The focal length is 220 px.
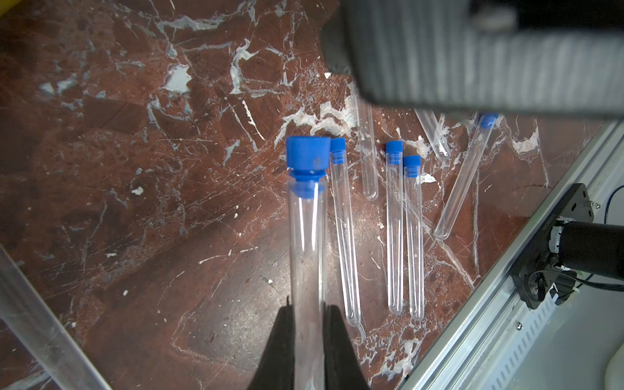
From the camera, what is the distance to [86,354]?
0.140 meters

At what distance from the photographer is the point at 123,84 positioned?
0.144 m

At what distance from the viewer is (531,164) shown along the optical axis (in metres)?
0.309

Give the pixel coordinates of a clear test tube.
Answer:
[306, 249]

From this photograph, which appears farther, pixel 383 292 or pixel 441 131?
pixel 441 131

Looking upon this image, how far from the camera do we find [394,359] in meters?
0.229

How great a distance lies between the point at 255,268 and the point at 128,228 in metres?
0.090

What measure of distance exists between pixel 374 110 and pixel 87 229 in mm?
238

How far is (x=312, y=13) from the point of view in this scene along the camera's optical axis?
0.621ft

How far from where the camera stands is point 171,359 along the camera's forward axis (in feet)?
0.516

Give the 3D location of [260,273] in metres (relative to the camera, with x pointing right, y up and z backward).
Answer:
(-0.041, -0.060, -0.178)

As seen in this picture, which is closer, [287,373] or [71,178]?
[287,373]

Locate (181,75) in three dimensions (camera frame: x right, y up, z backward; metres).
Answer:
(-0.092, 0.079, -0.156)

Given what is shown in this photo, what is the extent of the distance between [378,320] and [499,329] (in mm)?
196

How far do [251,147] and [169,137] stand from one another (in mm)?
56

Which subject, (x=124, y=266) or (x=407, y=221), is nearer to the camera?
(x=124, y=266)

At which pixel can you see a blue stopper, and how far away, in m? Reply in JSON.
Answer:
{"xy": [307, 151], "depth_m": 0.073}

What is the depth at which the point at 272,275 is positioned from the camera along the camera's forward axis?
0.596ft

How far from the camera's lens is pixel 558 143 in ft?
1.091
